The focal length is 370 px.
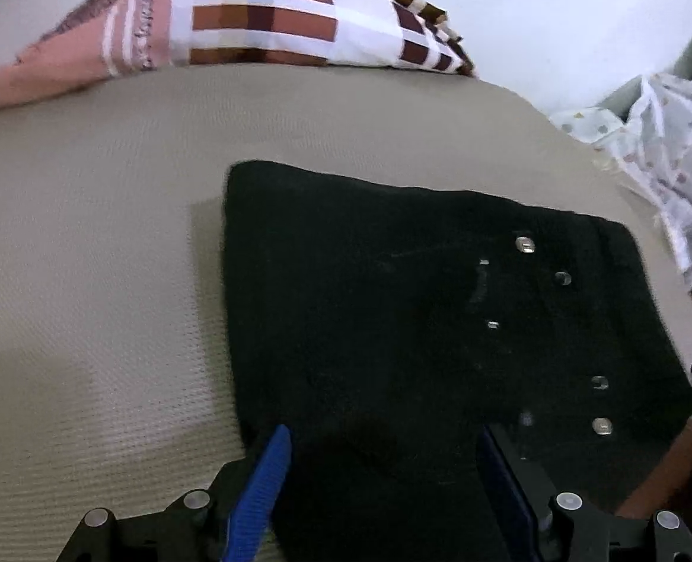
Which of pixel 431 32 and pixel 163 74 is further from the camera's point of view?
pixel 431 32

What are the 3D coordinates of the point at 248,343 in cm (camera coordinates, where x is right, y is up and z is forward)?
(-4.2, -2.6, 15.2)

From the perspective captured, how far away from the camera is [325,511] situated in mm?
117

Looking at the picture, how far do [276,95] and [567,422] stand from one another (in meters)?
0.367

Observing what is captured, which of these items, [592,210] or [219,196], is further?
[592,210]

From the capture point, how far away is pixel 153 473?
12.0 centimetres

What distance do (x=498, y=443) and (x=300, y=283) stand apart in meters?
0.110

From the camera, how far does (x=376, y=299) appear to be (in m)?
0.170

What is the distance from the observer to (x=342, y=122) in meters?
0.324

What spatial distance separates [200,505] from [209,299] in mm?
123

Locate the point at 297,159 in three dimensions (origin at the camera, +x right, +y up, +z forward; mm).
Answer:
(-39, 94, 270)

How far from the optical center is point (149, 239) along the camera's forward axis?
194 millimetres

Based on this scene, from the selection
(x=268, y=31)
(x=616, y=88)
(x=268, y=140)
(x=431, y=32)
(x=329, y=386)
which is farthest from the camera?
(x=616, y=88)

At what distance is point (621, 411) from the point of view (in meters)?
0.153

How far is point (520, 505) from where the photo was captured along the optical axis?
64mm

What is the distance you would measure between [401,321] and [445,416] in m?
0.048

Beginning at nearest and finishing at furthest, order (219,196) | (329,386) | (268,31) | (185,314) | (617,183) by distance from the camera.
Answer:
(329,386), (185,314), (219,196), (268,31), (617,183)

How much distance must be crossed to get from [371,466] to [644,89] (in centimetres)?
116.5

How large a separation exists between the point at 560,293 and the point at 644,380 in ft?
0.268

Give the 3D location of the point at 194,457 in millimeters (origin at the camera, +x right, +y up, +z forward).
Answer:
(-65, -70, 129)

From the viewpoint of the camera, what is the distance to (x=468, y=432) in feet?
0.464

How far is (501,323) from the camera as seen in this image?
175 millimetres

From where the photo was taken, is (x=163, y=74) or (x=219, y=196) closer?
(x=219, y=196)
